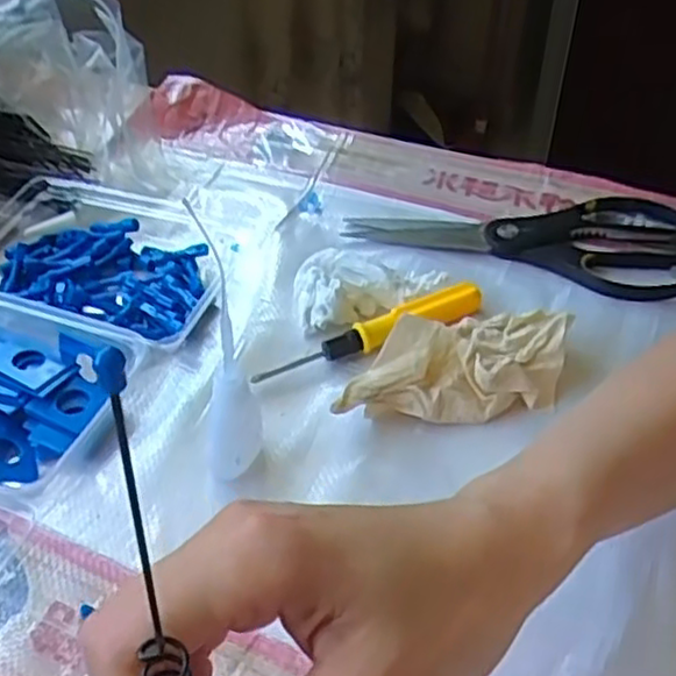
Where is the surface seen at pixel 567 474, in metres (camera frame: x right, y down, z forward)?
(0.075, 0.045, 0.264)

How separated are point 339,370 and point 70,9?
379mm

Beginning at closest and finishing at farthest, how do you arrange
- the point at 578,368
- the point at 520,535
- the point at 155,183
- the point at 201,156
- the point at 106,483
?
the point at 520,535
the point at 106,483
the point at 578,368
the point at 155,183
the point at 201,156

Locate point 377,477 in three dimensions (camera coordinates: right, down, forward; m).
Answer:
(0.020, 0.071, 0.401)

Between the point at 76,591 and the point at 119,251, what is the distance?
238 mm

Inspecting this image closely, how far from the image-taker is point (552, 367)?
424mm

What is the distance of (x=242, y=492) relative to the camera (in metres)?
0.390

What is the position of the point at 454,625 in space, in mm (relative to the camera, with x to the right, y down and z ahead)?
(32, 78, 217)

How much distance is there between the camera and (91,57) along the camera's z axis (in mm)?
596

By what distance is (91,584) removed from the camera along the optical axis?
35.2 cm

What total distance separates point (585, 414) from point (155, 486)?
8.37 inches

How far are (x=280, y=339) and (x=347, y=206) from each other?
0.482 feet

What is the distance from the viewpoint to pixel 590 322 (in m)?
0.479

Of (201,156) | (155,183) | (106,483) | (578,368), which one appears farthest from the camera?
(201,156)

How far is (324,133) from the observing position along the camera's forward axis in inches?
24.98

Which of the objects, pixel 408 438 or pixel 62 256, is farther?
pixel 62 256

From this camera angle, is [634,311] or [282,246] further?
[282,246]

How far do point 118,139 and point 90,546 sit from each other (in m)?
0.333

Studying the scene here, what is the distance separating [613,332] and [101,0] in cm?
45.0

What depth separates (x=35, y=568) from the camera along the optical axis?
357 mm

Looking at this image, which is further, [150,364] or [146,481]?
[150,364]

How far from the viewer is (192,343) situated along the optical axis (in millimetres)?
469

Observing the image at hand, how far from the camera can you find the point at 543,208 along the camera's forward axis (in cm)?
57.0
